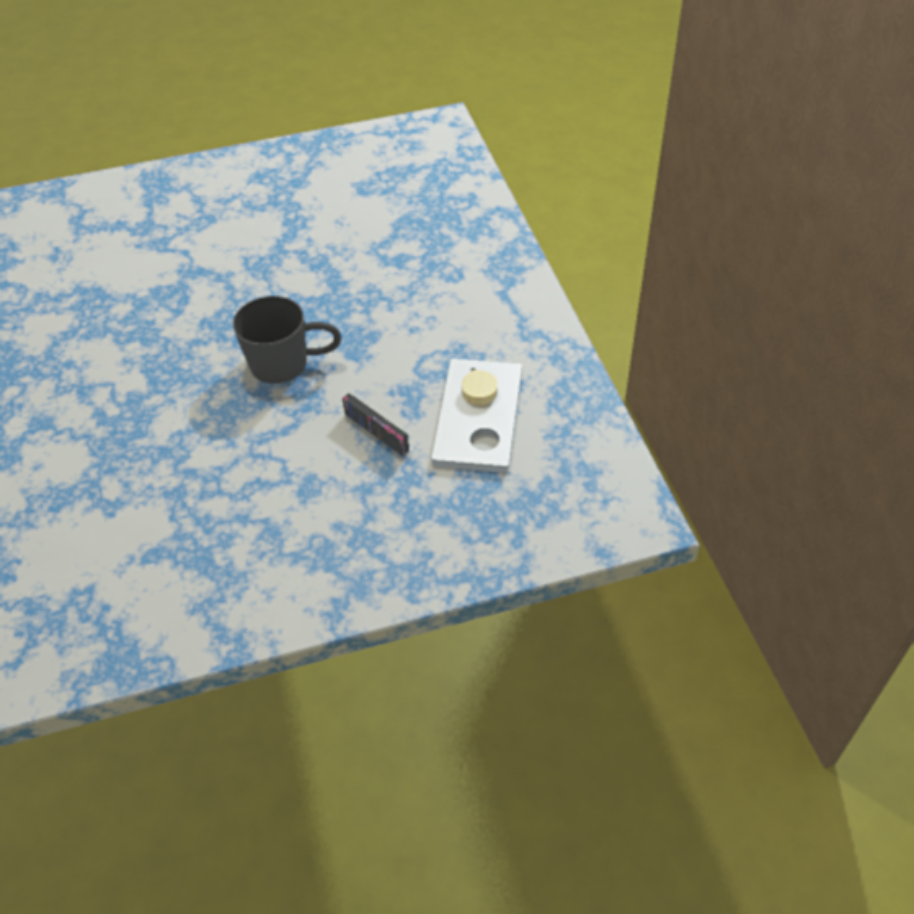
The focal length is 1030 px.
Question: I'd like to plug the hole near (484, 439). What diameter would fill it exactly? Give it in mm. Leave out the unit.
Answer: 34

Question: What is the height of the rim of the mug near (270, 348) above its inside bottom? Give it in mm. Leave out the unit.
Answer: 67

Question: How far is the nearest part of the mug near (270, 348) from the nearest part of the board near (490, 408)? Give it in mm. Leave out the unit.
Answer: 128

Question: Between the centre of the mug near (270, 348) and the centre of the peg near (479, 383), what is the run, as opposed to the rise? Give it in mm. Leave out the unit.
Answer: 246

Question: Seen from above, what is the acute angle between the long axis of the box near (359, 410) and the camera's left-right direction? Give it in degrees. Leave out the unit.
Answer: 43

